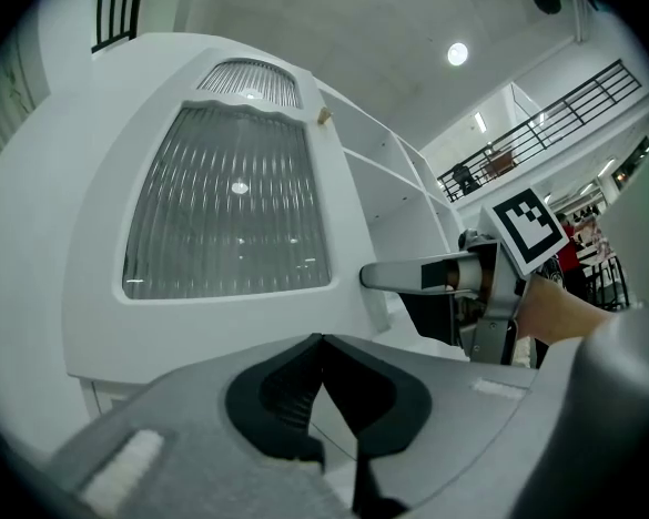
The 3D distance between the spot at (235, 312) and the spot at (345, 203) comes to 17 cm.
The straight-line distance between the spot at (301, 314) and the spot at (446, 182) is 488 cm.
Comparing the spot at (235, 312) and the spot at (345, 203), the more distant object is the spot at (345, 203).
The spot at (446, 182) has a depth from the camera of 341 cm.
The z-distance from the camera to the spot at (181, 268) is 11 cm.
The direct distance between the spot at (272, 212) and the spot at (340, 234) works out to 8 cm.
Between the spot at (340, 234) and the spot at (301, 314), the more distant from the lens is the spot at (340, 234).
